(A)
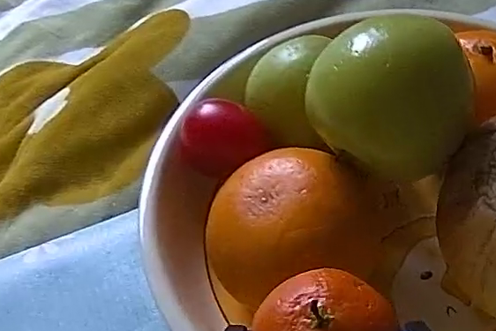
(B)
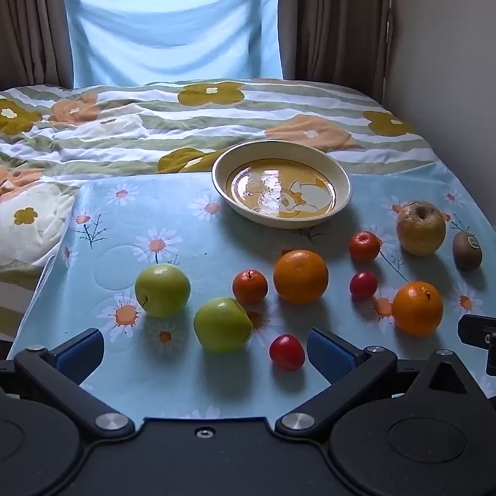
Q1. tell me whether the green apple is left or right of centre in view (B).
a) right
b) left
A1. b

